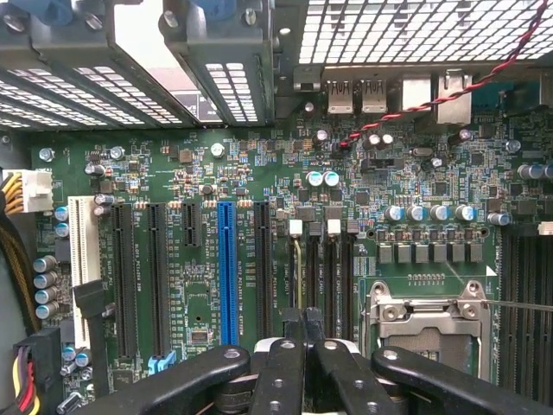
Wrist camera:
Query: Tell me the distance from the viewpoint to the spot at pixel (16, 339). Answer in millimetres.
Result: The depth is 195 mm.
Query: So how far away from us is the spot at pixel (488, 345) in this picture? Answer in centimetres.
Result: Depth: 20.0 cm.
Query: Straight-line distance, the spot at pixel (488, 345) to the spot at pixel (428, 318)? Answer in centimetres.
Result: I get 4.2 cm.
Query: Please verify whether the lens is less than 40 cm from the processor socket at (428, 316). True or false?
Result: True
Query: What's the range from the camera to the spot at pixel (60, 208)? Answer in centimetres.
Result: Around 19.1 cm.
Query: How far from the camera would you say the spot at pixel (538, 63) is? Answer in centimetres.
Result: It's roughly 16.1 cm from the lens.
